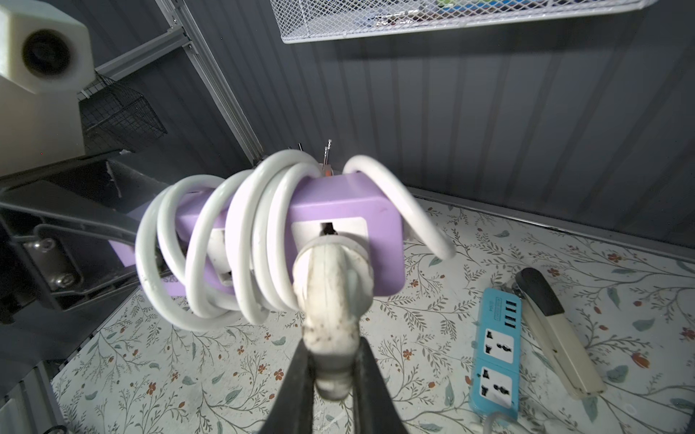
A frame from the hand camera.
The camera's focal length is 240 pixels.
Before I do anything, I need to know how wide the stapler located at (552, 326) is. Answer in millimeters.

Approx. 49 mm

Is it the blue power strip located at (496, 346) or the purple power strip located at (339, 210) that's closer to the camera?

The purple power strip

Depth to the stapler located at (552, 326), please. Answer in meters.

Approx. 0.320 m

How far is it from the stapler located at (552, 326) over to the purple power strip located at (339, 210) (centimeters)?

Approx. 38.5 cm

